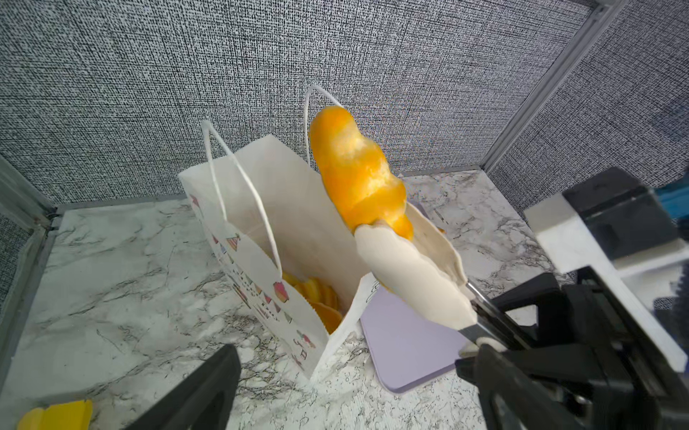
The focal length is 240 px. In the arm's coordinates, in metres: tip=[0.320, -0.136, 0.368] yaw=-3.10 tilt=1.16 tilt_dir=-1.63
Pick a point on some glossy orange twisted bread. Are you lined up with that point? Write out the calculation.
Glossy orange twisted bread: pixel (354, 171)
Where the gripper would land if lowered straight down: (300, 411)
Gap right in the picture ≈ 0.000 m
Gap up in the picture ≈ 0.091 m
Picture right, in the arm's axes = (cos(yaw), sin(yaw)) = (cos(-3.10), sin(-3.10)) = (-0.999, -0.042)
Picture up, in the arm's axes = (-sin(yaw), cos(yaw)) = (0.042, -0.999)
Move = gap right * picture right + gap up * picture up = 0.000 * (-0.999, -0.042) + 0.091 * (0.042, -0.999) = (0.004, -0.091) m
Goal = tip + move = (0.320, -0.136) + (0.004, -0.091) = (0.324, -0.227) m
Distance to move = sqrt(0.004^2 + (-0.091)^2) = 0.091 m
Lined up (within 0.02 m)? 0.091 >= 0.02, so no
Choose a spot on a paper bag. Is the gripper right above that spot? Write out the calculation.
Paper bag: pixel (284, 194)
Where the gripper would land if lowered straight down: (300, 411)
Gap right in the picture ≈ -0.065 m
Gap up in the picture ≈ 0.240 m
Picture right, in the arm's axes = (cos(yaw), sin(yaw)) = (cos(-3.10), sin(-3.10)) = (-0.999, -0.042)
Picture up, in the arm's axes = (-sin(yaw), cos(yaw)) = (0.042, -0.999)
Move = gap right * picture right + gap up * picture up = -0.065 * (-0.999, -0.042) + 0.240 * (0.042, -0.999) = (0.075, -0.237) m
Goal = tip + move = (0.320, -0.136) + (0.075, -0.237) = (0.395, -0.373) m
Distance to move = sqrt(0.075^2 + (-0.237)^2) = 0.249 m
Lined up (within 0.02 m)? 0.249 >= 0.02, so no
